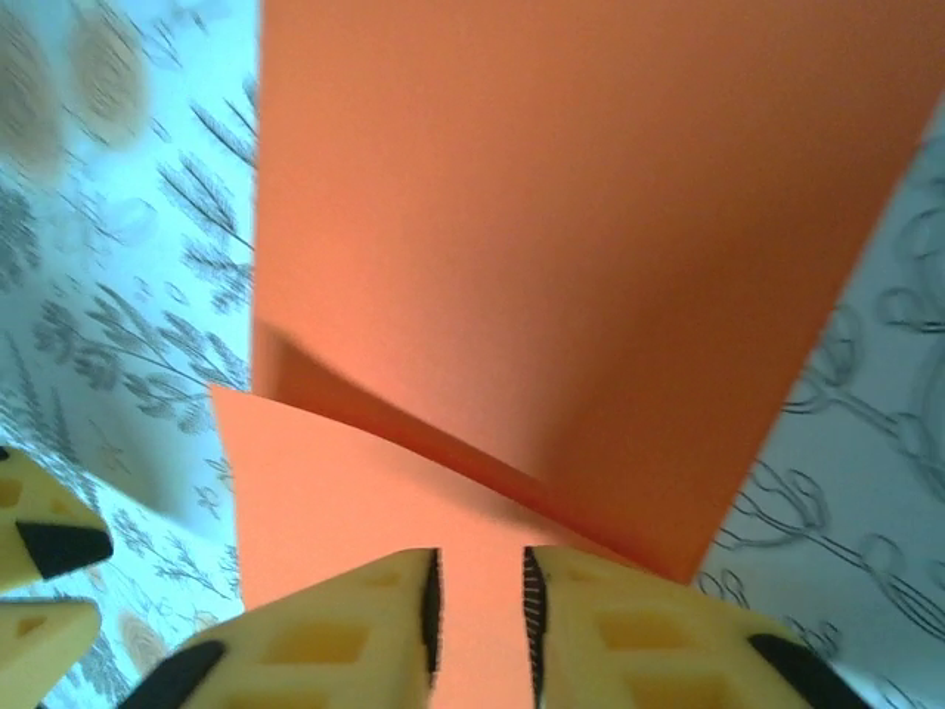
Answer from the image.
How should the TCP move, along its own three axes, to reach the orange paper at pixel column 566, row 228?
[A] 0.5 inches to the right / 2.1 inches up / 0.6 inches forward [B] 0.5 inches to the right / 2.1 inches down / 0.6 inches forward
A

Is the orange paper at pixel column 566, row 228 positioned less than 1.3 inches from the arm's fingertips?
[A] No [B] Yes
A

